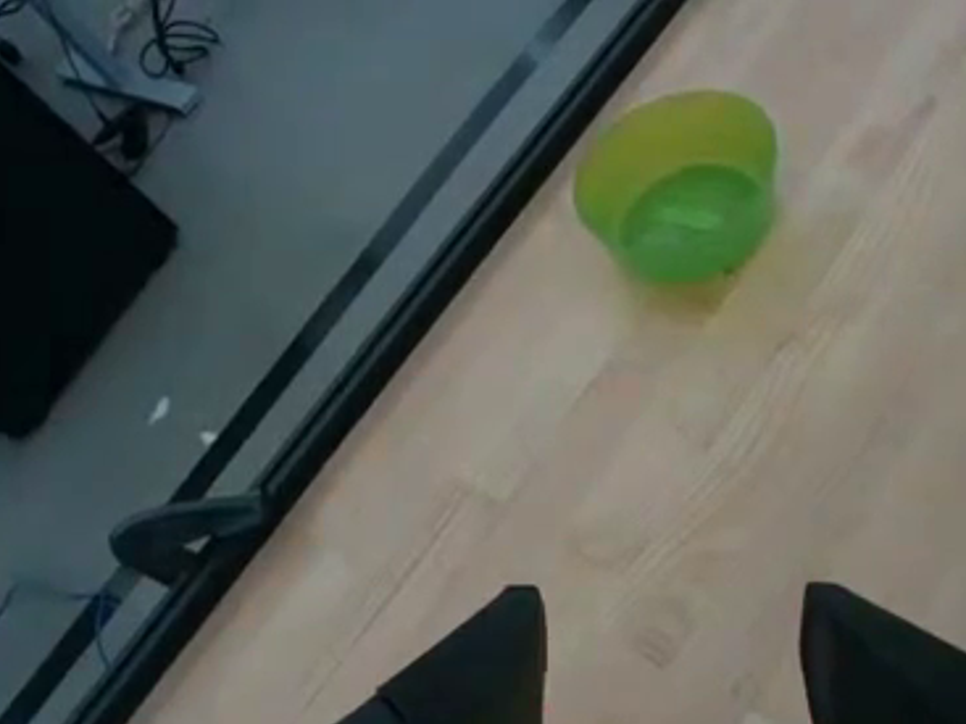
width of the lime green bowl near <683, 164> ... 12 cm.
